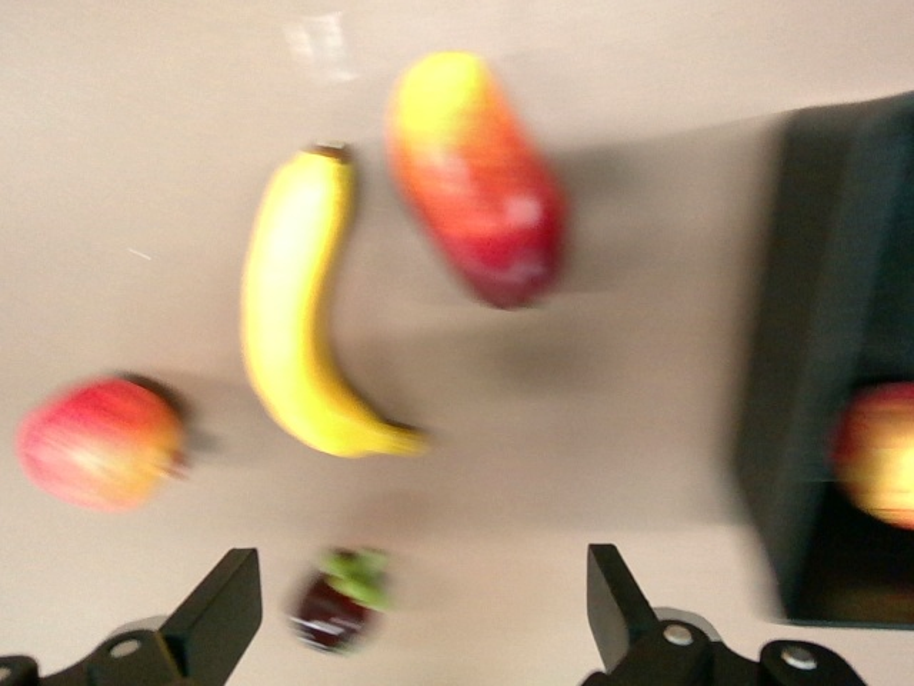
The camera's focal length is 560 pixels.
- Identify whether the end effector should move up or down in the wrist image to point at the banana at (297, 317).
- Needs to go up.
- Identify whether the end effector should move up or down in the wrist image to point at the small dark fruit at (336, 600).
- Needs to go down.
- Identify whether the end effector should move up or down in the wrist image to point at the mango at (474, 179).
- Needs to go up.
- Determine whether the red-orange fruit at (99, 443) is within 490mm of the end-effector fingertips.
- Yep
